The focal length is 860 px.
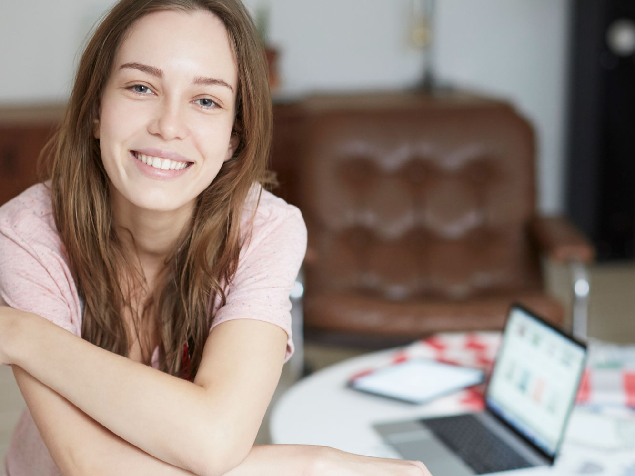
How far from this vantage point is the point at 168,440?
931 mm

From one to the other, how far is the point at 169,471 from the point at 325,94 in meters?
2.90

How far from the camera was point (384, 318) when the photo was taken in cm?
225

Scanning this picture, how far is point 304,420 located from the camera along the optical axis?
4.43 ft

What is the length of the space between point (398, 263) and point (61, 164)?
1.64 meters

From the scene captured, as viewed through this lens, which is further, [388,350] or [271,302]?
[388,350]

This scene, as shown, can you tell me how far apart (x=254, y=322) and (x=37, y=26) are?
9.86 feet

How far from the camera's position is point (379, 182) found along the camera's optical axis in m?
2.67

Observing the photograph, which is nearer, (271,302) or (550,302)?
(271,302)

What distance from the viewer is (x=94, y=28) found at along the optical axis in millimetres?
1237

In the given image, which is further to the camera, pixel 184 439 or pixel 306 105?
pixel 306 105

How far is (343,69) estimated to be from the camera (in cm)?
390

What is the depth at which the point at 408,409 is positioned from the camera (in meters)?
1.38

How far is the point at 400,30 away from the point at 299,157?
4.87ft

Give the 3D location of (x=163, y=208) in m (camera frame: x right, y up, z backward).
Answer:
(-0.18, 0.03, -1.03)

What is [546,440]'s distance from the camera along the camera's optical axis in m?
1.18

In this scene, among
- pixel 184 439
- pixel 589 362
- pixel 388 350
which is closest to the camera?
pixel 184 439

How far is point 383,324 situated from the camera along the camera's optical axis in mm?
2249

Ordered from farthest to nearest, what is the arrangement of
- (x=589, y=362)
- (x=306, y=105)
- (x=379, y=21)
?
(x=379, y=21), (x=306, y=105), (x=589, y=362)

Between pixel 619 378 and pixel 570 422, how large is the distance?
0.20m

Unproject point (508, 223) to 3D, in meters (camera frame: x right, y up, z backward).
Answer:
(0.59, 0.05, -2.64)

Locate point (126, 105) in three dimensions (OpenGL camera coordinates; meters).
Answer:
(-0.22, 0.16, -1.02)

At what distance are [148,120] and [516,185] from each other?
6.02 ft
